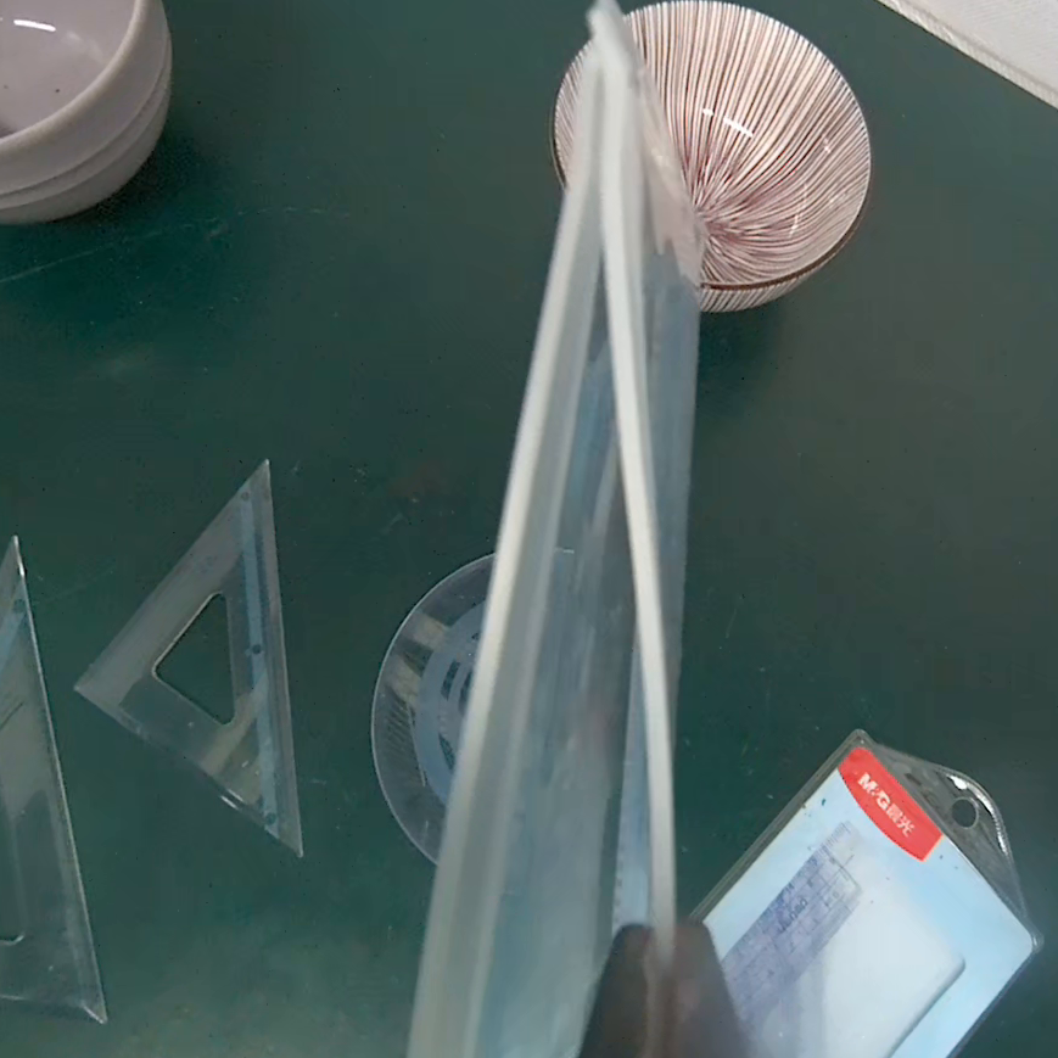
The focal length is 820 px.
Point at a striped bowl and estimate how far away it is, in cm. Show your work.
Pixel: (756, 102)
Opposite edges: (680, 161), (862, 115)
Size in the image = √((862 - 680)² + (161 - 115)²) = 188 px
Physical size ≈ 7.1 cm
Distance from the camera = focal length · physical size / size in the image = 820 · 7.1 / 188 = 31.0 cm
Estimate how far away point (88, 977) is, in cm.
23.7
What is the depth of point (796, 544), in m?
0.309
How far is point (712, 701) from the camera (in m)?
0.287
